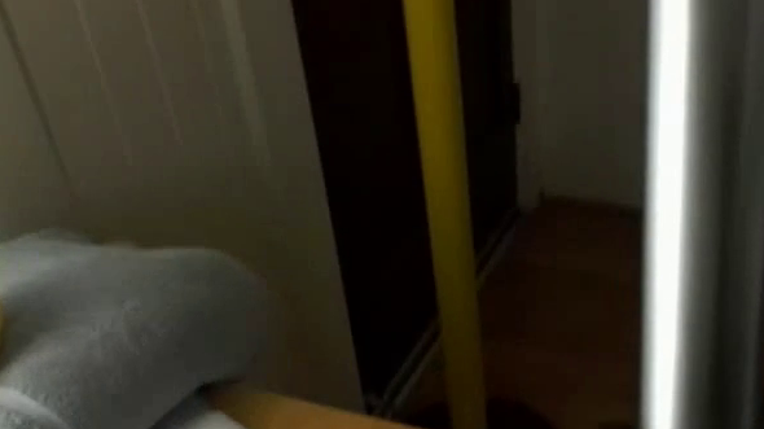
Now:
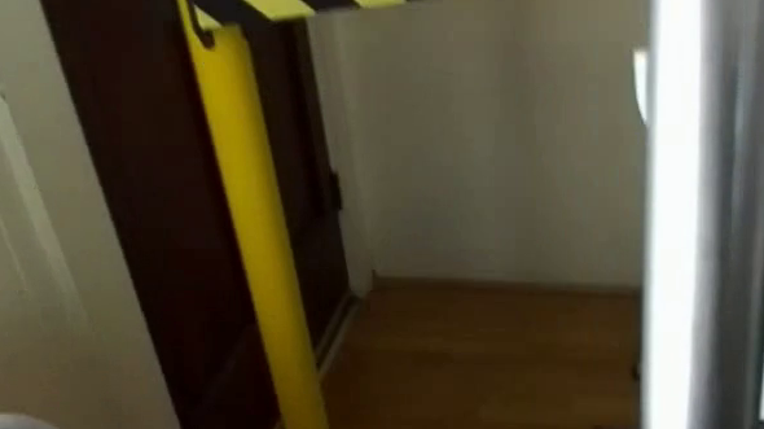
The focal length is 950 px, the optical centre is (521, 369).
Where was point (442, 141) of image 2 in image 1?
[625, 63]
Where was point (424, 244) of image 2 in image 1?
[593, 165]
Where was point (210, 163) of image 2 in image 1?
[402, 59]
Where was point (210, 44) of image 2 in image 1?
out of view
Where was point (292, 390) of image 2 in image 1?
[449, 280]
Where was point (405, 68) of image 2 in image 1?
out of view
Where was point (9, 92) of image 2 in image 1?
out of view
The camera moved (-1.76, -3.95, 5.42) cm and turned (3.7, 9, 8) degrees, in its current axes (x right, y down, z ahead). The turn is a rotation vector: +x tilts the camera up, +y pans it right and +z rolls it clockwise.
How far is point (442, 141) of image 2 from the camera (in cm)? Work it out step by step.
Match in image 1: (625, 63)
Lens distortion: small
Without the rotation = (625, 63) rotated by (-3.7, -9, -8) degrees = (437, 129)
Disparity in y = 129 - 141 = -12 px
Pixels from centre = 129 - 369 = -240 px
Depth = (focal length * move down - pixels from centre * move ahead) / disparity = (950 * (-3.95) - (-240) * 5.42) / (-12) = (-3752.5 - (-1300.8)) / (-12) = -2451.7 / (-12) = 204.3 cm
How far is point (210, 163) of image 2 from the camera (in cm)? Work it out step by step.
Match in image 1: (402, 59)
Lens distortion: small
Without the rotation = (402, 59) rotated by (-3.7, -9, -8) degrees = (211, 146)
Disparity in y = 146 - 163 = -17 px
Pixels from centre = 146 - 369 = -223 px
Depth = (focal length * move down - pixels from centre * move ahead) / disparity = (950 * (-3.95) - (-223) * 5.42) / (-17) = (-3752.5 - (-1208.66)) / (-17) = -2543.84 / (-17) = 149.6 cm
